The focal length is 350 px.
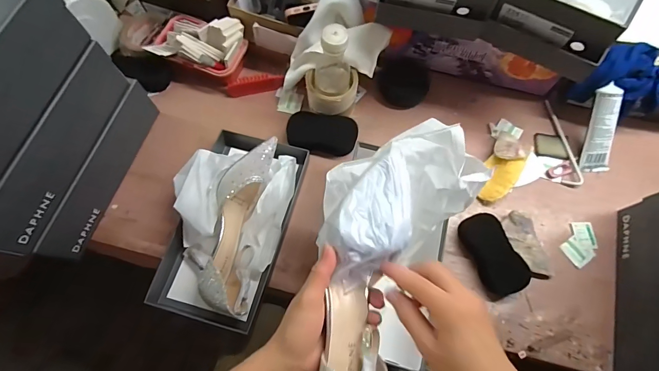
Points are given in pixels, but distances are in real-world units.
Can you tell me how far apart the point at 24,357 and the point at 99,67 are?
1129 millimetres

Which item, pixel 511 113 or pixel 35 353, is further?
pixel 35 353

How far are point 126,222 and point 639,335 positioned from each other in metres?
0.79

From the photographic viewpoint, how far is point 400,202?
34.6 centimetres

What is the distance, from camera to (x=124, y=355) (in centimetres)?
116.2

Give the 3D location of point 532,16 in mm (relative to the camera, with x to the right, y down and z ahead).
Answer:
(280, -233, 484)

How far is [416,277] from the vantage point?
326 mm

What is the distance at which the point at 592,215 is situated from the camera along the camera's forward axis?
1.966 ft

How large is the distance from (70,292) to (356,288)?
1.14 meters

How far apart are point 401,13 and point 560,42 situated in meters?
0.23

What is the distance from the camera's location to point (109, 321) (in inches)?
45.48

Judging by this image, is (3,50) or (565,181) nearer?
(3,50)

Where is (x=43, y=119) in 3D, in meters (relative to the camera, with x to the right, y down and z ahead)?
(-0.366, -0.084, 0.450)

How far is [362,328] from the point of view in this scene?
1.149 feet

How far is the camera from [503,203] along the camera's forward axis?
1.975 ft

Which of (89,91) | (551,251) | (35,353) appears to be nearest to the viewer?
(89,91)

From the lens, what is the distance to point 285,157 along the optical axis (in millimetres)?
597

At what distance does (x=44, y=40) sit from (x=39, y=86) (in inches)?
2.19

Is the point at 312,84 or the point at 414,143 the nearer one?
the point at 414,143

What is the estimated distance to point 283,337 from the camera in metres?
0.33

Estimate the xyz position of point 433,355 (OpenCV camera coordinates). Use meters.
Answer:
(0.088, 0.144, 0.299)

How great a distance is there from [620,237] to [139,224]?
2.634 feet

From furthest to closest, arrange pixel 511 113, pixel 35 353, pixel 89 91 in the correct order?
pixel 35 353 > pixel 511 113 > pixel 89 91
